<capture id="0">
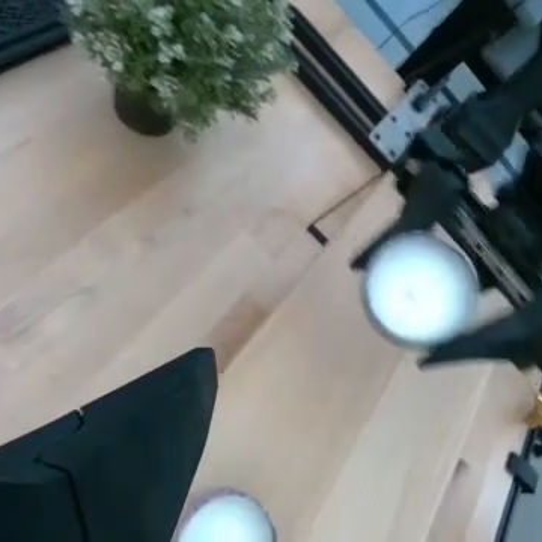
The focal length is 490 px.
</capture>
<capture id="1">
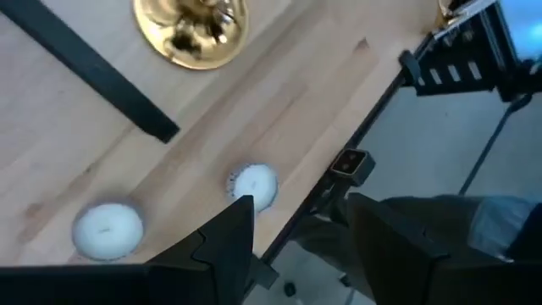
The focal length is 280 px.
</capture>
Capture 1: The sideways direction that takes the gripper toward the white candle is left.
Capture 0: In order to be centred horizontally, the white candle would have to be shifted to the left.
